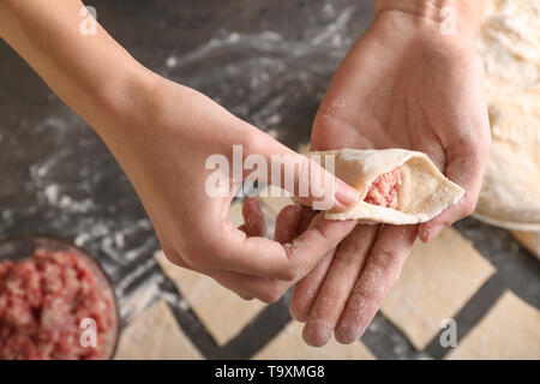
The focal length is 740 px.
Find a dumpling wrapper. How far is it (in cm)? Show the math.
Location: (411, 192)
Edge pixels: (307, 155), (460, 198)
Size in the image = sqrt((460 - 307)^2 + (198 - 155)^2) = 159 px
True size ≈ 9.0 cm
Depth = focal length * true size / size in the image = 740 * 9.0 / 159 = 41.9 cm
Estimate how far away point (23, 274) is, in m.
0.492
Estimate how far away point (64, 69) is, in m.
0.400
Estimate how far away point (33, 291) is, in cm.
48.6
